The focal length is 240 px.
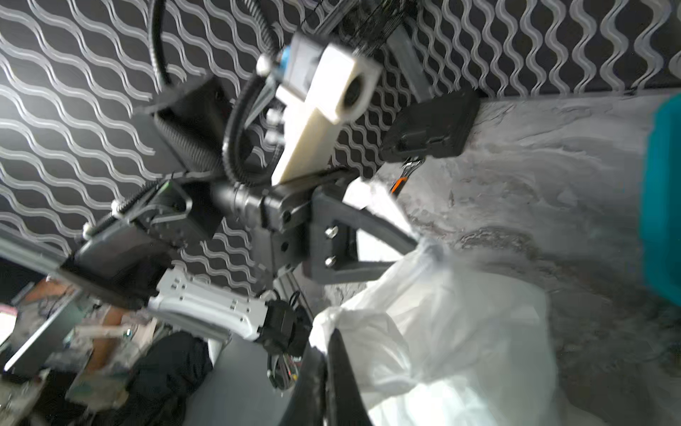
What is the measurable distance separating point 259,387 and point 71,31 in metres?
0.814

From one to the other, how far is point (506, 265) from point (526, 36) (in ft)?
1.505

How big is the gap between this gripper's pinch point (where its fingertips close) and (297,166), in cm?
10.8

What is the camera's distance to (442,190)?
57.5 centimetres

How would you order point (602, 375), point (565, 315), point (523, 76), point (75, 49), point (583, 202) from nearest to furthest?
point (602, 375) → point (565, 315) → point (583, 202) → point (75, 49) → point (523, 76)

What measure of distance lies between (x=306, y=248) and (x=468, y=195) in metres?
0.469

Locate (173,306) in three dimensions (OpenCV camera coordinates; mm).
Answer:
(-257, 149, 390)

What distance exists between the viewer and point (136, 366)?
65.5 centimetres

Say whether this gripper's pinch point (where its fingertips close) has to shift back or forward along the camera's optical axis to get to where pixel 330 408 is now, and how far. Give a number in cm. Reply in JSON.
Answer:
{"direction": "back", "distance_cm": 3.6}

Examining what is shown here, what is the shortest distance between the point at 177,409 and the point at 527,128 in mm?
1113

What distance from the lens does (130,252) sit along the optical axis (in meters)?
0.293

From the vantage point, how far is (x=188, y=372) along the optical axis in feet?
2.201

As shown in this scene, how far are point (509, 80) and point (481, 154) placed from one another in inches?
7.88

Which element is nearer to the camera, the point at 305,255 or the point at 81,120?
the point at 305,255

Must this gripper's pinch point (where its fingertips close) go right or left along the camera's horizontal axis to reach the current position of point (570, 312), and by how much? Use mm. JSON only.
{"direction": "right", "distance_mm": 319}

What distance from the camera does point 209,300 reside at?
419 millimetres

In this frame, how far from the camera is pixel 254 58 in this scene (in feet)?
2.014

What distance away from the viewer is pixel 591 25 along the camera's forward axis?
424 millimetres

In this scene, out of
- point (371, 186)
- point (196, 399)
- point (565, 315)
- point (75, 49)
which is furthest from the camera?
point (196, 399)

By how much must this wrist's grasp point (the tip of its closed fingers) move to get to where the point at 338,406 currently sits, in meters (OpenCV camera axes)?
(0.001, -0.005, -0.036)

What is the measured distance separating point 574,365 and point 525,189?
0.274 meters

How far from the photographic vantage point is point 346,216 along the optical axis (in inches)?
6.14

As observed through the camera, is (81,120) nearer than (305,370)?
No

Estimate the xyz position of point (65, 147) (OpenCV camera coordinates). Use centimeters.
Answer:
(-57.1, -12.3, 51.1)

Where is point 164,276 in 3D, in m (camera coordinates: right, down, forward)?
(-0.278, 0.104, 0.397)

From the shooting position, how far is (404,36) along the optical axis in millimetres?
751

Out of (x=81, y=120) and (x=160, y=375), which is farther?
(x=160, y=375)
